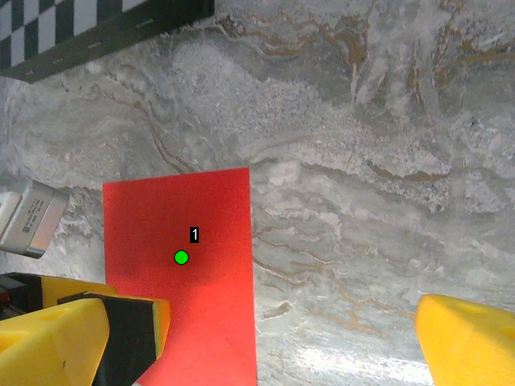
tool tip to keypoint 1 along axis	14.7 cm.
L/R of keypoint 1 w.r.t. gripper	Left.
